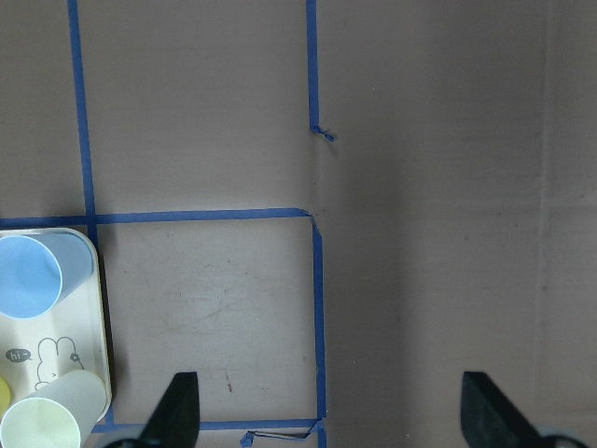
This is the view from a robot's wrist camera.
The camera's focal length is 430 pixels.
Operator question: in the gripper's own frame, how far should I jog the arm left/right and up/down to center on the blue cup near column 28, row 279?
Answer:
28.9 centimeters left, 2.8 centimeters down
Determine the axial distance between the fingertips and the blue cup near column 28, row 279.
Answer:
About 27.1 centimeters
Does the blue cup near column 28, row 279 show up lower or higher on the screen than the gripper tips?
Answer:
Higher
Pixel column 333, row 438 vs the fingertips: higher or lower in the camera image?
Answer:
Lower
